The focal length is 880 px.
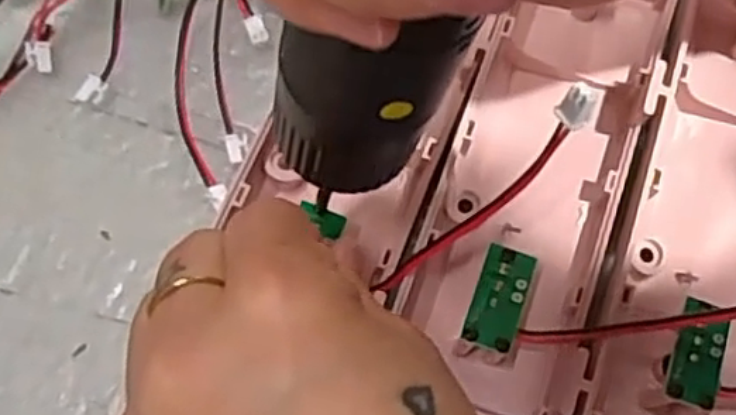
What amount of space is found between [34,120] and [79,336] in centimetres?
7.4

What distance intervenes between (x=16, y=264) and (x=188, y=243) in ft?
0.33

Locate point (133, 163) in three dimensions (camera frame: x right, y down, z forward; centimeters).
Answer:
(-7.3, -1.3, 29.2)

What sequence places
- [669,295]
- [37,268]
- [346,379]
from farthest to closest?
[37,268], [669,295], [346,379]

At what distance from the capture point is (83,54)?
0.997 ft

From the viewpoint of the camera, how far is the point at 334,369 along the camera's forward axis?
0.552 ft

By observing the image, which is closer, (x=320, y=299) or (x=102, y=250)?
(x=320, y=299)

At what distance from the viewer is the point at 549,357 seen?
24.7 centimetres

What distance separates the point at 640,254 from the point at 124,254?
0.15m

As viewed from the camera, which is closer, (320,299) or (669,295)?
(320,299)

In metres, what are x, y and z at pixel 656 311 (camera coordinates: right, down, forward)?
(0.086, 0.031, 0.255)

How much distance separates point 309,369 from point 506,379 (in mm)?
97

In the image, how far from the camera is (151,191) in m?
0.29

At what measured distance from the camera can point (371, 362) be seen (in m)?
0.17

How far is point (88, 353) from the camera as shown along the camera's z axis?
0.27 metres

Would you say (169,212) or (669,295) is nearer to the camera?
(669,295)

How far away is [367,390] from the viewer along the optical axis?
0.17 meters

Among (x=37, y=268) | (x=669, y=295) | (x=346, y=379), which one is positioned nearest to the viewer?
(x=346, y=379)

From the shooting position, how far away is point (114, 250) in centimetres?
28.0

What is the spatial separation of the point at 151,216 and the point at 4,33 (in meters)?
0.09

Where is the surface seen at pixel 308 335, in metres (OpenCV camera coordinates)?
(-0.011, 0.024, 0.168)

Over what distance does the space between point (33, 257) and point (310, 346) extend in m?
0.15

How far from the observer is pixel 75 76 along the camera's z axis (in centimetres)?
30.2
